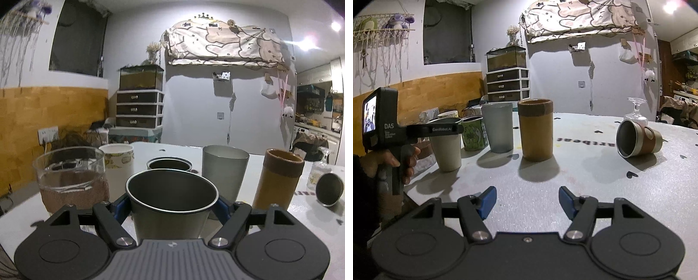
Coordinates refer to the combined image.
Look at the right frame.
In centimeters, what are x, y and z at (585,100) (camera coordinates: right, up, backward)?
(45.8, 40.1, -120.2)

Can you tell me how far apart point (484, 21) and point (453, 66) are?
0.64m

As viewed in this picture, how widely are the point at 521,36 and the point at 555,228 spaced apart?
1.51 metres

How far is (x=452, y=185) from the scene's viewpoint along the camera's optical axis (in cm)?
26.8

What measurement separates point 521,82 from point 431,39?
0.93m

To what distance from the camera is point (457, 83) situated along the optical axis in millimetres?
1262

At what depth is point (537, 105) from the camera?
0.921 ft

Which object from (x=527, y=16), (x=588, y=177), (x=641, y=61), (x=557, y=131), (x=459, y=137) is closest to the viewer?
(x=588, y=177)

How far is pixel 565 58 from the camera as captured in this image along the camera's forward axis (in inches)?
44.40

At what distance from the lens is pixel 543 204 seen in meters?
0.21

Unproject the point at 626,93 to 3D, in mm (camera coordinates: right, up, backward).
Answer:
(745, 432, -1023)

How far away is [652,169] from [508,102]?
118.1 cm

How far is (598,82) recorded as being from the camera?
109.7cm

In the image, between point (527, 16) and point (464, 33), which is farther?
point (464, 33)

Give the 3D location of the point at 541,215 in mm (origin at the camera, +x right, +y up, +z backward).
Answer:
(15, -85, -195)

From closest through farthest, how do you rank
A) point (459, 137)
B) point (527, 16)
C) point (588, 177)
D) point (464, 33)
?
1. point (588, 177)
2. point (459, 137)
3. point (527, 16)
4. point (464, 33)

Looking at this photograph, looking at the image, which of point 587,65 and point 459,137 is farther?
point 587,65

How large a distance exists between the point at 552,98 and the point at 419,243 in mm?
1392

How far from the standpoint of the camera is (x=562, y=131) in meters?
0.49

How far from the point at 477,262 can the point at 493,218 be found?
16.4 centimetres

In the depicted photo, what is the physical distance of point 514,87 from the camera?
47.35 inches

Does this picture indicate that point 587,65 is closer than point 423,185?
No

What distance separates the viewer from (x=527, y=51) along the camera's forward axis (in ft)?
4.04
